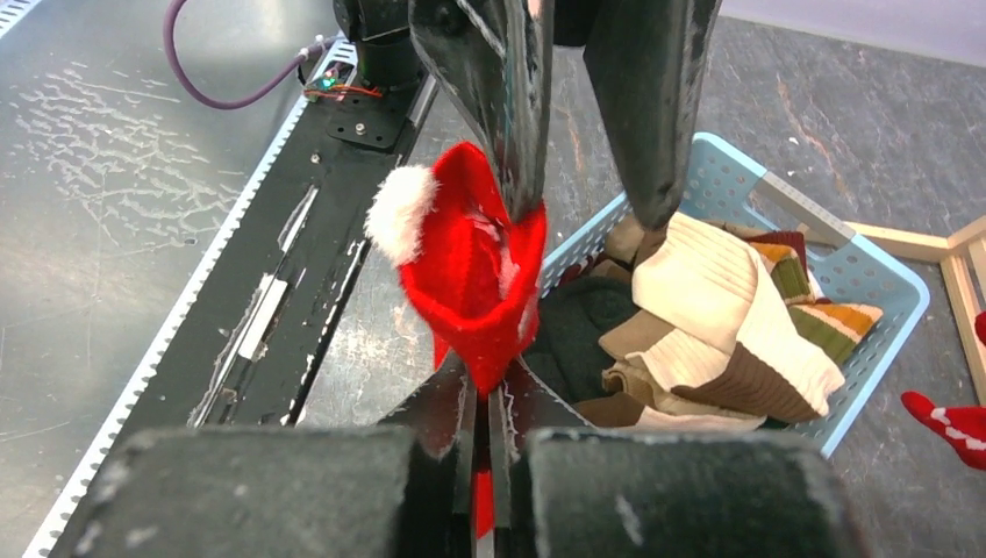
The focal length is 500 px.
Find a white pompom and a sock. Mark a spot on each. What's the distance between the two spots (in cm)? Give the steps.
White pompom: at (408, 188), depth ≈ 11.4 cm
Sock: at (956, 423), depth ≈ 24.3 cm
Offset in the image plane ≈ 26.2 cm
Depth offset = 24.3 - 11.4 = 12.9 cm
Straight-line distance = √(offset in the image plane² + depth offset²) = √(26.2² + 12.9²) = 29.2 cm
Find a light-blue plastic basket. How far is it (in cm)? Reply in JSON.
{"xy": [861, 273], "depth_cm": 38.3}
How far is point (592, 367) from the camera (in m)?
0.352
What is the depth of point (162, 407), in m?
0.373
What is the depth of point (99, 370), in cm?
38.5
